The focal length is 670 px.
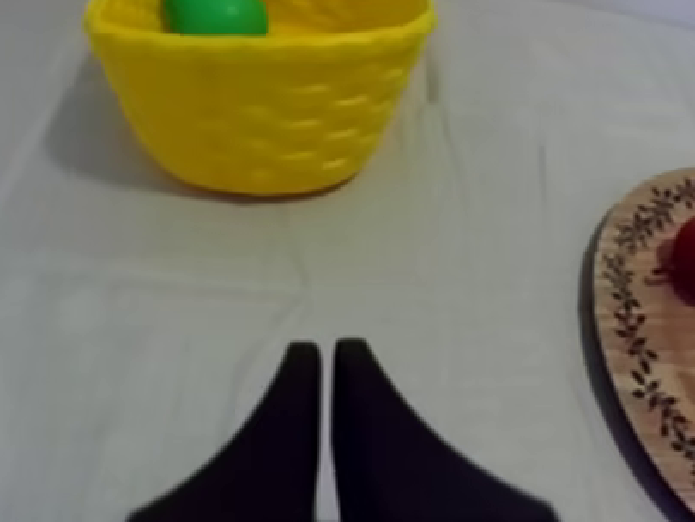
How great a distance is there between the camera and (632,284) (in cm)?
36.9

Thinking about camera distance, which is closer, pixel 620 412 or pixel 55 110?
pixel 620 412

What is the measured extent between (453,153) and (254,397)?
9.02 inches

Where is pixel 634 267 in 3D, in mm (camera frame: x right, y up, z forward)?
(174, -4, 376)

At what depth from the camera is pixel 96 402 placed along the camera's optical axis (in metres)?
0.305

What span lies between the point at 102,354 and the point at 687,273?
33.7 cm

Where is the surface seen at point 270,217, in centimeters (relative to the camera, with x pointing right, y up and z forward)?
(-4.6, 2.6, 39.9)

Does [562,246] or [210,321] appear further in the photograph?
[562,246]

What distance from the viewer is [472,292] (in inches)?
14.52

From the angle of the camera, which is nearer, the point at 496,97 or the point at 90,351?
the point at 90,351

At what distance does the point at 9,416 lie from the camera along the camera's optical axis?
0.963 feet

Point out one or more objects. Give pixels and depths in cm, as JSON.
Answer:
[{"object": "basket", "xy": [263, 102], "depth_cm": 33.8}, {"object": "pear", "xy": [210, 4], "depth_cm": 43.5}]

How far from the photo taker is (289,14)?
511mm

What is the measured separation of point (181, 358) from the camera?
0.327 metres

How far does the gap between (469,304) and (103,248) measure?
212 mm

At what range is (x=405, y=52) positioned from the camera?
13.33 inches

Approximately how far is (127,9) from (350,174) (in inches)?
6.82

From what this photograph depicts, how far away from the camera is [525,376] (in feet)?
1.085
